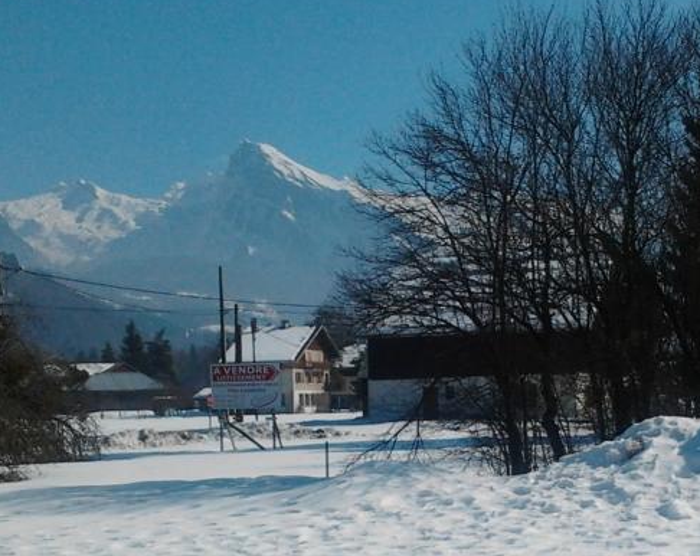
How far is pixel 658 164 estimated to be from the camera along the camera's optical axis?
717 inches

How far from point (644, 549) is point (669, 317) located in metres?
10.3

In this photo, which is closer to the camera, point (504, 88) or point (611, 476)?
point (611, 476)

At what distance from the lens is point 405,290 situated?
18.5 meters

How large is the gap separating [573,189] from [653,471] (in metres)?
8.05

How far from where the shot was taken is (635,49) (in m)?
18.5

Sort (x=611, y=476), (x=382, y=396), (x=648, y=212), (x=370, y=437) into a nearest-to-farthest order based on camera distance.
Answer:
(x=611, y=476)
(x=648, y=212)
(x=370, y=437)
(x=382, y=396)

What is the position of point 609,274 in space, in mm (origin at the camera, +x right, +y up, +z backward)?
(4840, 49, -18131)

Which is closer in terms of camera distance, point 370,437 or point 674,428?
point 674,428

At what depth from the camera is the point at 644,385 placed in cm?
1748

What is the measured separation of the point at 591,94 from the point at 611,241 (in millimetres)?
2920

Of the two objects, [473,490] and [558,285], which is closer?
[473,490]

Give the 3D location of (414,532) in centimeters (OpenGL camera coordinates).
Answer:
(66, -260, -964)

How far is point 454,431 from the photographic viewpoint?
20536mm

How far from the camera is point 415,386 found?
66.8ft

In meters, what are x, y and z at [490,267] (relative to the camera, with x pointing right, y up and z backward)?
(2.65, 0.19, -18.27)

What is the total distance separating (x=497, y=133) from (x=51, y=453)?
686 inches

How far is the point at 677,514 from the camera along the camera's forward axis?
942 centimetres

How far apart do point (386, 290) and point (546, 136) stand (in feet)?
13.8

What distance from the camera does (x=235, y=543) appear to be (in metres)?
9.64

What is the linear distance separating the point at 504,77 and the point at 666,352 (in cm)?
614

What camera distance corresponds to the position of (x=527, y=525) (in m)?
9.46

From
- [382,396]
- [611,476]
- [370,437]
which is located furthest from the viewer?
[382,396]
